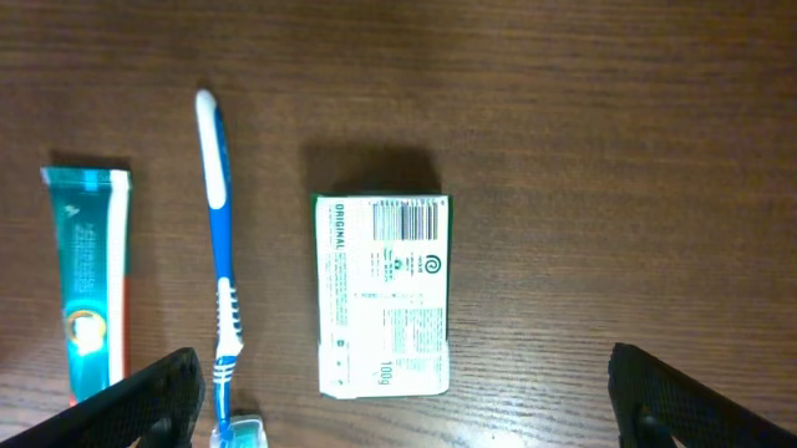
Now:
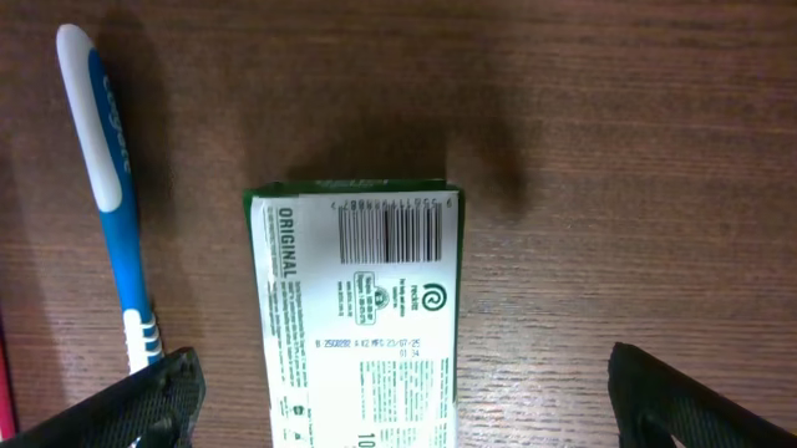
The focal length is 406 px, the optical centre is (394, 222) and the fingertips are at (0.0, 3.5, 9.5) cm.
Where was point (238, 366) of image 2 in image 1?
[291, 325]
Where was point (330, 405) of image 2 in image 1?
[362, 339]
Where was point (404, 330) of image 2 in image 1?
[413, 287]
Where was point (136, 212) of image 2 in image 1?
[231, 210]
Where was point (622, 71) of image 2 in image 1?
[557, 121]
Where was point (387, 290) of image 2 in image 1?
[402, 259]
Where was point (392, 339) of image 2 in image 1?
[405, 293]
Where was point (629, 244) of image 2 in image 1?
[569, 238]
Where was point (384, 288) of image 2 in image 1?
[400, 258]
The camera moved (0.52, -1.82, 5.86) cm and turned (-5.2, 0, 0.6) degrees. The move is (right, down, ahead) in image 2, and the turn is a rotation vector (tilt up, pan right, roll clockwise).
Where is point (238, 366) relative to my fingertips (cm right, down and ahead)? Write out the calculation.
In image 1: (291, 325)
Lens distortion: small
Corrected for the turn = (291, 325) rotated by (5.2, 0, -0.6) degrees = (294, 288)
Parallax in y = 288 - 366 = -78 px
Pixels from centre = 288 - 222 = 66 px
Depth = (focal length * move down - pixels from centre * move ahead) / parallax = (406 * (-1.82) - 66 * 5.86) / (-78) = (-738.92 - 386.76) / (-78) = -1125.68 / (-78) = 14.4 cm
Right of the camera = (x - centre x) * depth / focal length = (238 - 394) * 14.4 / 406 = -5.5 cm
Down from the camera = (y - centre y) * depth / focal length = (366 - 222) * 14.4 / 406 = 5.1 cm
From the fingertips = (right, down, depth) - fingertips = (-5.5, 5.1, 14.4) - (0.0, 3.5, 9.5) = (-5.5, 1.6, 4.9) cm
If I closed now, would that point be between the fingertips? no
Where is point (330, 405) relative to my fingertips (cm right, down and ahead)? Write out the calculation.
In image 1: (362, 339)
Lens distortion: small
Corrected for the turn = (362, 339) rotated by (5.2, 0, -0.6) degrees = (364, 300)
Parallax in y = 300 - 405 = -105 px
Pixels from centre = 300 - 222 = 78 px
Depth = (focal length * move down - pixels from centre * move ahead) / parallax = (406 * (-1.82) - 78 * 5.86) / (-105) = (-738.92 - 457.08) / (-105) = -1196 / (-105) = 11.4 cm
Right of the camera = (x - centre x) * depth / focal length = (330 - 394) * 11.4 / 406 = -1.8 cm
Down from the camera = (y - centre y) * depth / focal length = (405 - 222) * 11.4 / 406 = 5.1 cm
From the fingertips = (right, down, depth) - fingertips = (-1.8, 5.1, 11.4) - (0.0, 3.5, 9.5) = (-1.8, 1.6, 1.9) cm
If I closed now, would that point be between the fingertips? no
